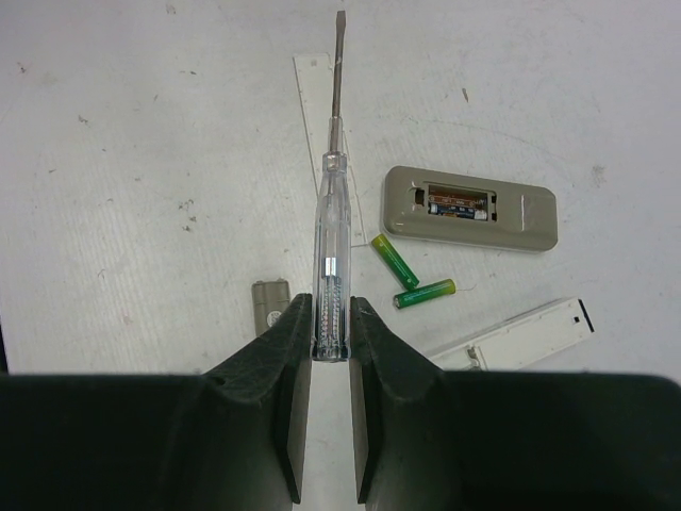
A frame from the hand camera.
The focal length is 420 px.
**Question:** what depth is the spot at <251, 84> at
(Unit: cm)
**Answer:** approx. 30.2 centimeters

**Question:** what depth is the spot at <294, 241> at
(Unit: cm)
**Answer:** approx. 28.4 centimeters

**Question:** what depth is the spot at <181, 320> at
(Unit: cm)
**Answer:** approx. 26.0 centimeters

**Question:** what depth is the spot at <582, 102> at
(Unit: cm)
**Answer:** approx. 35.6 centimeters

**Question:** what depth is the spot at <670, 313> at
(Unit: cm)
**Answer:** approx. 33.0 centimeters

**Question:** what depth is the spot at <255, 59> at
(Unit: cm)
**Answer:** approx. 30.7 centimeters

